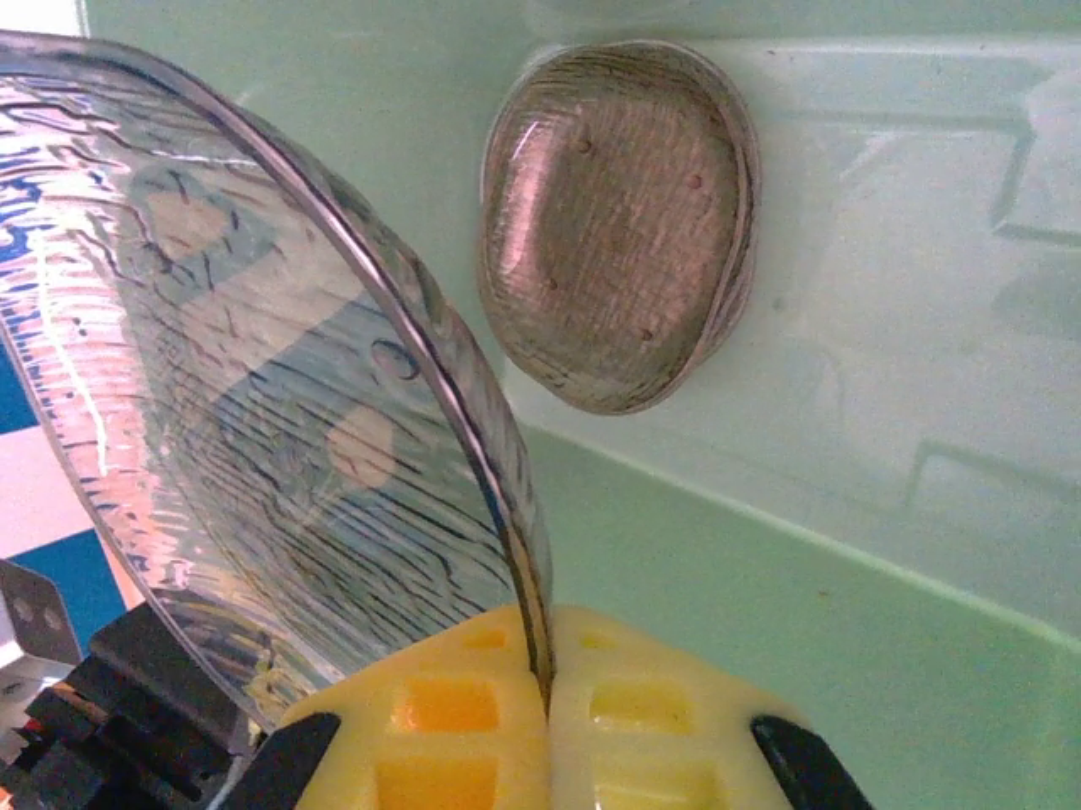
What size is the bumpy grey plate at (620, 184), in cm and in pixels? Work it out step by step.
Actual size ~ 15.4 cm
Edge pixels: (615, 413), (623, 43)
Size in pixels = sqrt((623 - 615)**2 + (413 - 43)**2) = 370 px
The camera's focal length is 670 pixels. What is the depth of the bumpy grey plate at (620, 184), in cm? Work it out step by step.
Depth = focal length * actual size / size in pixels = 670 * 15.4 / 370 = 27.9 cm
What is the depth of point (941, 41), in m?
0.221
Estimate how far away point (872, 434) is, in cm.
26.8
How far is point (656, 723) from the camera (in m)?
0.072
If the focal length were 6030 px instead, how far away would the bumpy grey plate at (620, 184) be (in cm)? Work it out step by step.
Depth = focal length * actual size / size in pixels = 6030 * 15.4 / 370 = 251.0 cm
